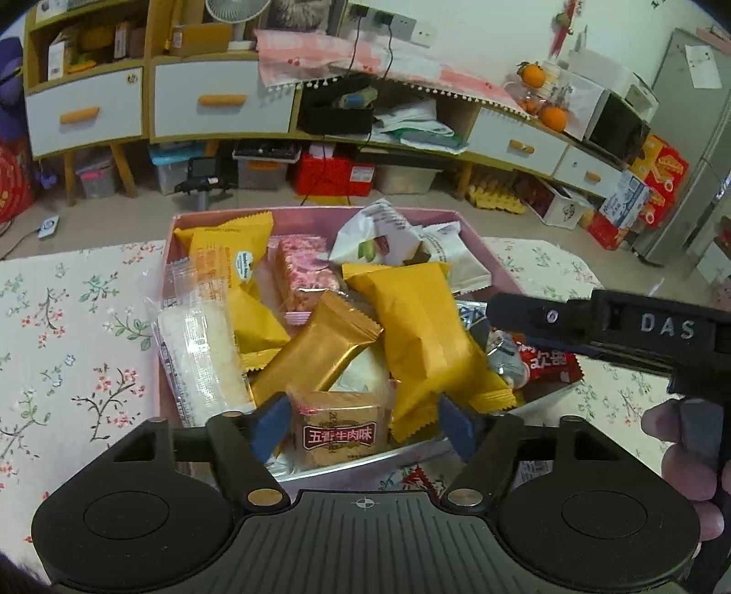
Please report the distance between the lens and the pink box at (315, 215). 26.2 cm or so.
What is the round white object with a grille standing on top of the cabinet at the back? It is a small electric fan.
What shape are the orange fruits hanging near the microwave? They are round, like balls.
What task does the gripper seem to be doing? Handling packaged snacks in a box
